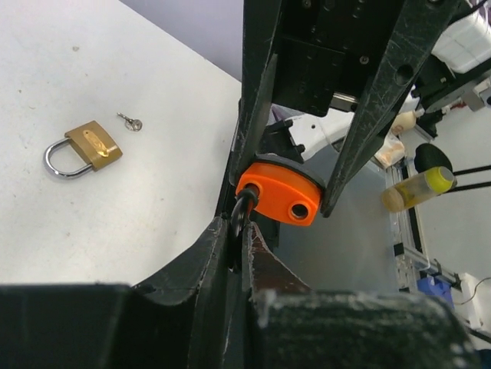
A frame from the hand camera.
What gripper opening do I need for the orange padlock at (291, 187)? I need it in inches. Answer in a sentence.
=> To grasp the orange padlock at (291, 187), the gripper must open about 1.6 inches.
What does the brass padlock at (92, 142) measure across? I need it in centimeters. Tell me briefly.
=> The brass padlock at (92, 142) is roughly 6.3 centimeters across.
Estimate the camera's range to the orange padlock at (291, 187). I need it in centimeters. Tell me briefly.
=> The orange padlock at (291, 187) sits 16.4 centimeters from the camera.
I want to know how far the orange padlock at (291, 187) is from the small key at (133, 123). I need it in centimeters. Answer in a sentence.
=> The Euclidean distance from the orange padlock at (291, 187) to the small key at (133, 123) measures 45.4 centimeters.
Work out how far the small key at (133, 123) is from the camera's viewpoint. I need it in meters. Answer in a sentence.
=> The camera sees the small key at (133, 123) at a depth of 0.551 meters.
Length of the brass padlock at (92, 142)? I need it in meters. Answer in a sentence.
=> In real life, the brass padlock at (92, 142) is about 0.095 meters long.
